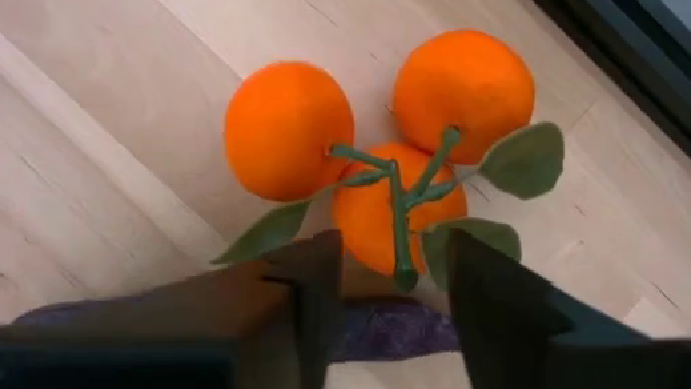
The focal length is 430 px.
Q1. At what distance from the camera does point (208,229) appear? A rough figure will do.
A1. 15 cm.

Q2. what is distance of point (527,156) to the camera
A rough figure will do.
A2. 11 cm.

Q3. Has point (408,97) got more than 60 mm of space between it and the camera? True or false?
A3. True.

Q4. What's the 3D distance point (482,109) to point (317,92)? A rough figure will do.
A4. 5 cm.

